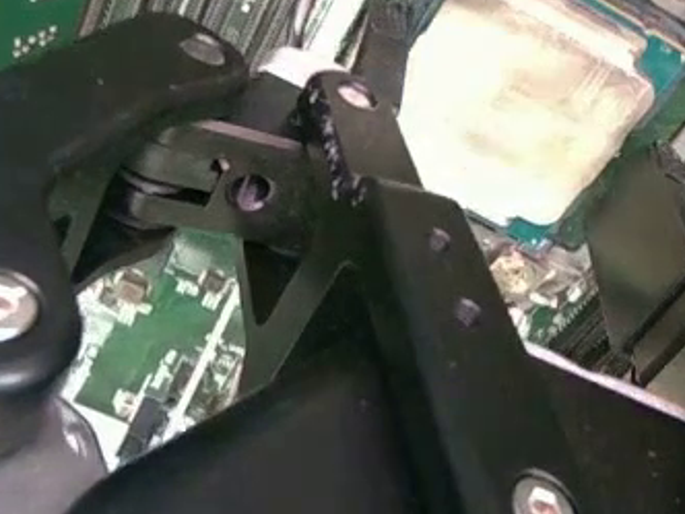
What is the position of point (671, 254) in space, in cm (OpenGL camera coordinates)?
(5.1, 0.0, -12.3)

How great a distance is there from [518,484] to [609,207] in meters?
0.09

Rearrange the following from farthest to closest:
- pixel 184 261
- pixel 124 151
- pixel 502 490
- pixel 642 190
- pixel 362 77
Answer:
1. pixel 184 261
2. pixel 642 190
3. pixel 362 77
4. pixel 124 151
5. pixel 502 490

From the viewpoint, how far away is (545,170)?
15.3 cm

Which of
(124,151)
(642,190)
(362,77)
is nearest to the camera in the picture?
(124,151)

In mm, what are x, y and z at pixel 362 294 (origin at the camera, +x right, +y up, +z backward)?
(2, -4, -89)

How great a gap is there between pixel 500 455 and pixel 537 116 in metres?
0.09

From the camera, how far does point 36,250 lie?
0.07 meters

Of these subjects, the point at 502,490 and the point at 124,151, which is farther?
the point at 124,151

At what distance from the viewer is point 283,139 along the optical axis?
0.349 ft

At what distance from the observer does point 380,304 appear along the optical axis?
0.08 metres

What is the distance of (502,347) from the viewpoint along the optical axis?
0.252 feet

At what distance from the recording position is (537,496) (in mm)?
64

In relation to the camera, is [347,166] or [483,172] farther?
[483,172]

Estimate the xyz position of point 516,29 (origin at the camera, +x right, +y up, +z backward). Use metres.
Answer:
(0.030, 0.039, -0.137)

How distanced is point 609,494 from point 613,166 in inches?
3.50

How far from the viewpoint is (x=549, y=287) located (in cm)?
17.9

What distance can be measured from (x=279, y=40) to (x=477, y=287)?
0.288ft

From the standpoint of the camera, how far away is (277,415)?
69mm

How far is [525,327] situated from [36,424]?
14.2 cm

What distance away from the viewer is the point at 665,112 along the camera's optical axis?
15.0 centimetres

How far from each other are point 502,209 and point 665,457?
0.08 meters
